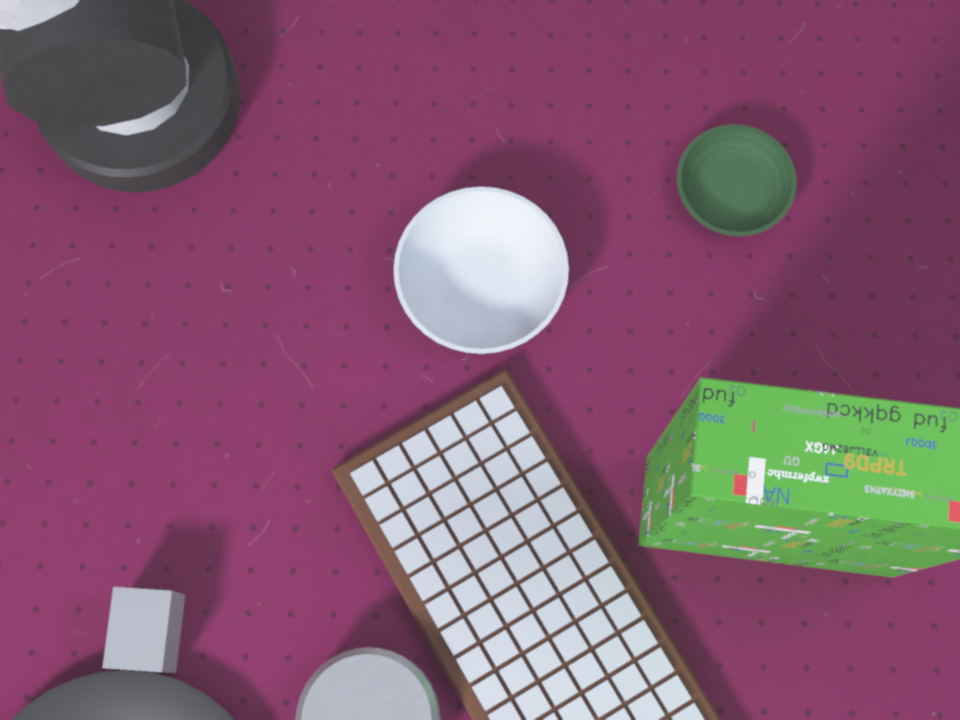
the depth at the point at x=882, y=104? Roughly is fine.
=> It's about 0.90 meters away.
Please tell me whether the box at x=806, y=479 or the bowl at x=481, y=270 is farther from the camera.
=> That's the bowl.
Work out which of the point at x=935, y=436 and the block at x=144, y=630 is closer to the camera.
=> The point at x=935, y=436 is nearer the lens.
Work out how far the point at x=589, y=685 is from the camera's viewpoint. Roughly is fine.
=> Around 0.79 meters.
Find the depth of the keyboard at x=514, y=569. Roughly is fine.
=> 0.81 meters or so.
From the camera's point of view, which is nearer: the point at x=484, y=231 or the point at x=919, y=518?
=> I'd say the point at x=919, y=518.
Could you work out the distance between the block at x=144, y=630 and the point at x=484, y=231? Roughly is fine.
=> 0.33 meters
